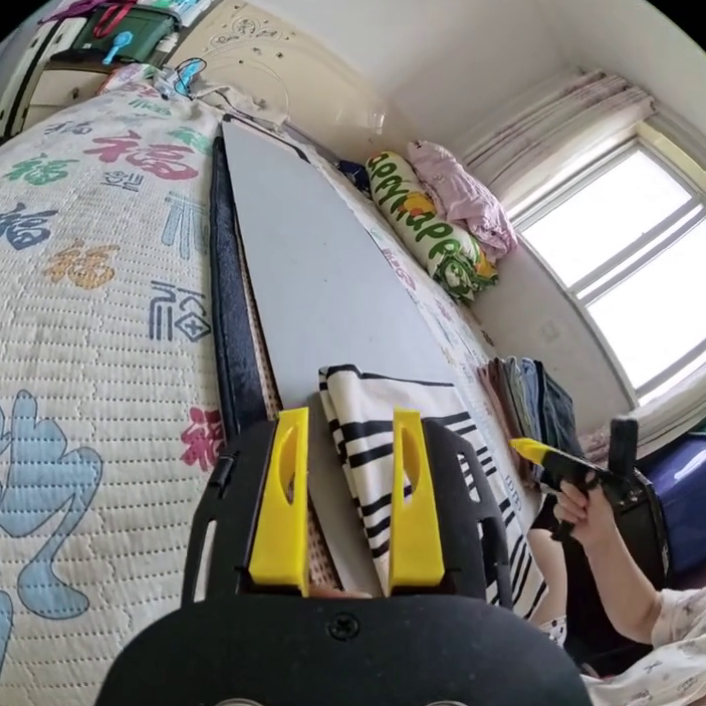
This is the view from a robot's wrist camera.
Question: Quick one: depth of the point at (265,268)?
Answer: Roughly 40.2 cm from the viewpoint.

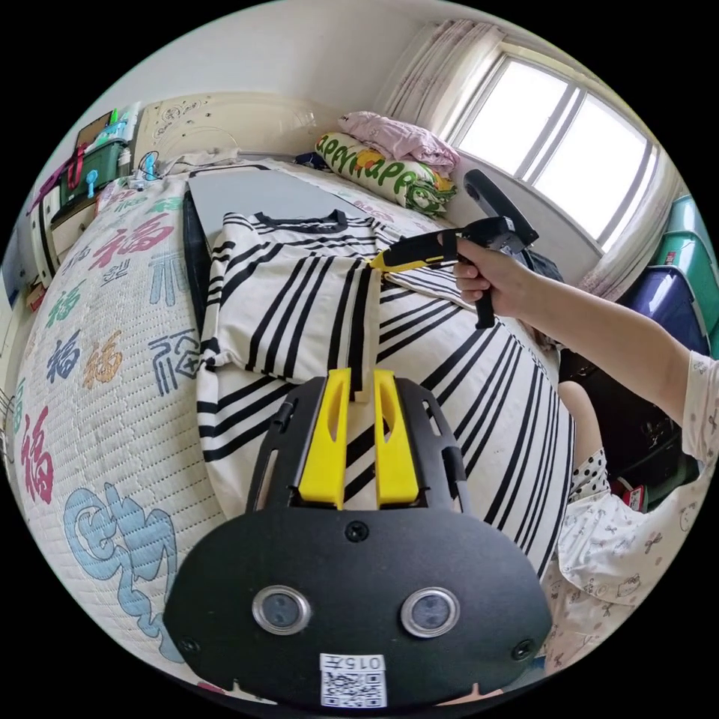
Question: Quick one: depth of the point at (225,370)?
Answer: Roughly 19.7 cm from the viewpoint.

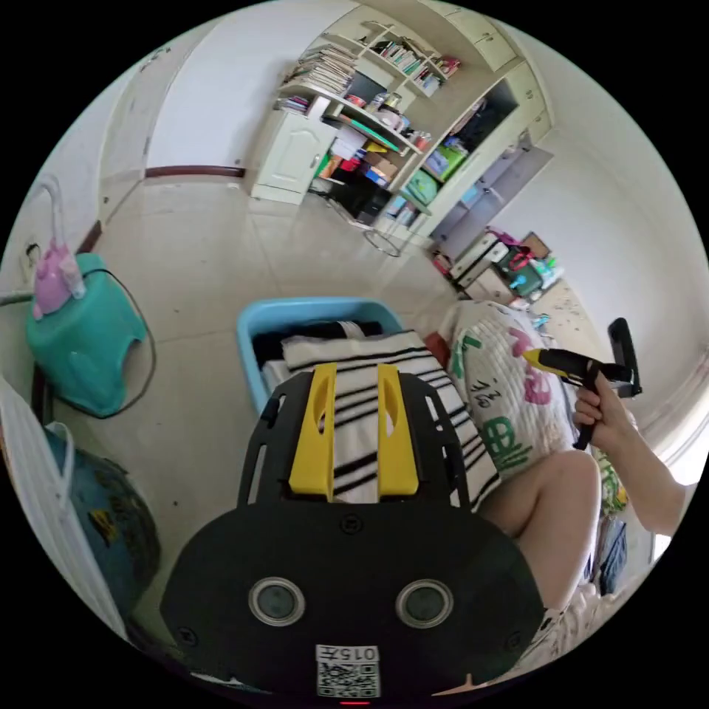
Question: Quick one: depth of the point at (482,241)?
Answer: Roughly 190.8 cm from the viewpoint.

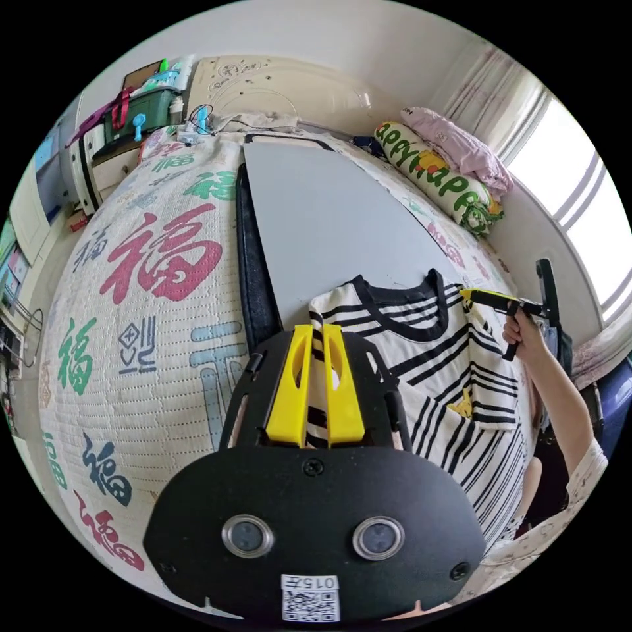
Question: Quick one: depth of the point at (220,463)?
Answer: Roughly 4.4 cm from the viewpoint.

